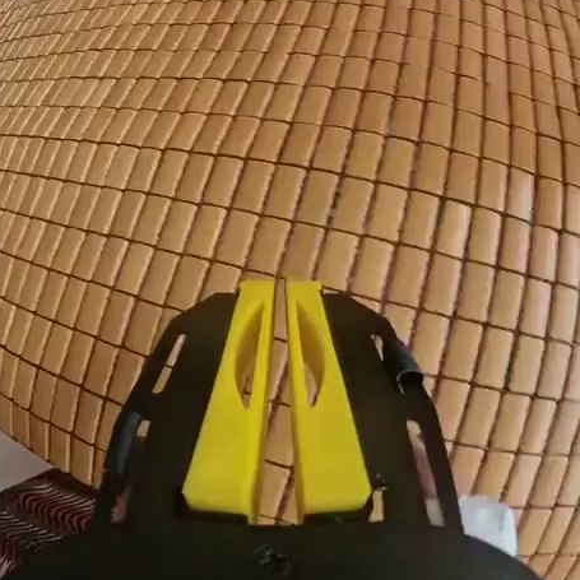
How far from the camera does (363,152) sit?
0.239 m

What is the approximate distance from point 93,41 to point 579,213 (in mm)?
495

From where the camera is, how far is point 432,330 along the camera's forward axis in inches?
8.41

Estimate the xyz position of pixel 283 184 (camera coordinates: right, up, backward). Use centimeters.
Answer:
(-0.4, 7.4, -24.3)

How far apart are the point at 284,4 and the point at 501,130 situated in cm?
22.9

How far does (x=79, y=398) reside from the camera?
23.4 centimetres

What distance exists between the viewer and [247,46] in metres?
0.270

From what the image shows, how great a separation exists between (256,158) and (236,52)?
117mm

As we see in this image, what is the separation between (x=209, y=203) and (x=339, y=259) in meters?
0.101

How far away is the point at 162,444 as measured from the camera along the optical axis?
6.5 centimetres

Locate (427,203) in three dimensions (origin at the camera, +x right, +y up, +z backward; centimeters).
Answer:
(9.3, 5.8, -22.7)

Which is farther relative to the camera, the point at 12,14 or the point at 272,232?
the point at 12,14

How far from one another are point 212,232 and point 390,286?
126mm

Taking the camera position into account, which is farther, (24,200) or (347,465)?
(24,200)

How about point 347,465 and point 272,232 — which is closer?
point 347,465

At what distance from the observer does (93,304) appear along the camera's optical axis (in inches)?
9.70

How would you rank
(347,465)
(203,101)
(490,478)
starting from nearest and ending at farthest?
(347,465) → (490,478) → (203,101)

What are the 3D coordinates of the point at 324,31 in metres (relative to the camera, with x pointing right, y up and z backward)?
(0.032, 0.226, -0.264)

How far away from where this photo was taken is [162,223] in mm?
252

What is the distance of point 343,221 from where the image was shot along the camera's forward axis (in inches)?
9.16

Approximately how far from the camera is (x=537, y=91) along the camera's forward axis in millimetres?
229

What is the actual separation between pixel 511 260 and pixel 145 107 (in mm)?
314

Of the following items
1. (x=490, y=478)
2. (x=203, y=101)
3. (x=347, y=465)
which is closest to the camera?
(x=347, y=465)
